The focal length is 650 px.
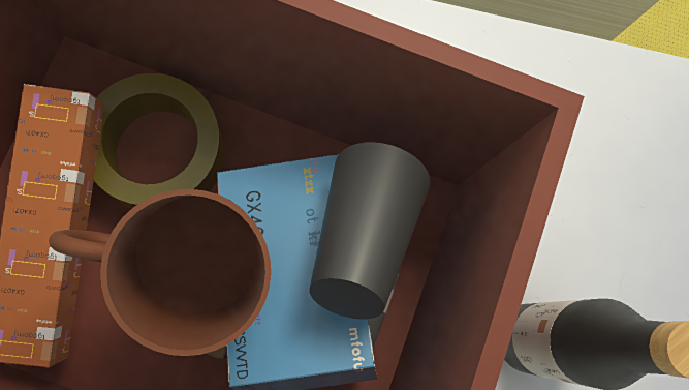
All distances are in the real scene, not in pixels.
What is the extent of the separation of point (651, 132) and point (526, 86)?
30.6cm

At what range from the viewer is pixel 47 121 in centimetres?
46.6

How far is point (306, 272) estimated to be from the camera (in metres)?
0.442

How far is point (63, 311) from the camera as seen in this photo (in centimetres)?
47.1

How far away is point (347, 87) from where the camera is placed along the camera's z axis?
1.491 ft

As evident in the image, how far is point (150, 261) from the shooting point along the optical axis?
422mm

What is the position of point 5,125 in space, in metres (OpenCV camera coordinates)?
(-0.280, -0.057, 0.533)

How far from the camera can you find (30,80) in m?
0.545

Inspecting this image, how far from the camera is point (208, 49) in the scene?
0.480 meters

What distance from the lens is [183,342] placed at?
34.2 cm

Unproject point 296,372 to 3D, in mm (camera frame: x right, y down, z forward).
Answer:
(-31, 115, 415)

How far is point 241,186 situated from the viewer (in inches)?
18.53

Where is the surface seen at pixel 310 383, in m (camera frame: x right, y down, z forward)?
(-0.023, 0.130, 0.446)

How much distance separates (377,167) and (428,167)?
164 mm

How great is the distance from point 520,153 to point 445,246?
14.0 centimetres

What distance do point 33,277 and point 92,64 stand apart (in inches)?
8.25

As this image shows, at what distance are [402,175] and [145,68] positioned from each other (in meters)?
0.291
